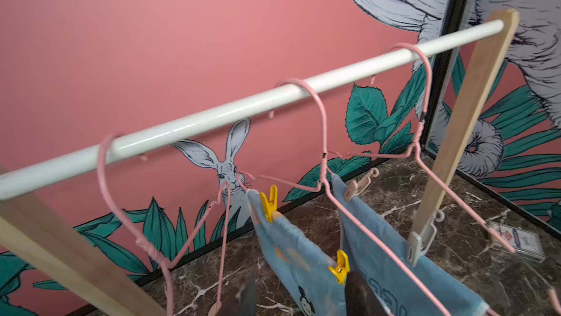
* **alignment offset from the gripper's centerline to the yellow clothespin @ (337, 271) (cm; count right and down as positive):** [+4.7, +14.6]
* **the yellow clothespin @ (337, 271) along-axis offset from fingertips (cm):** 11.3
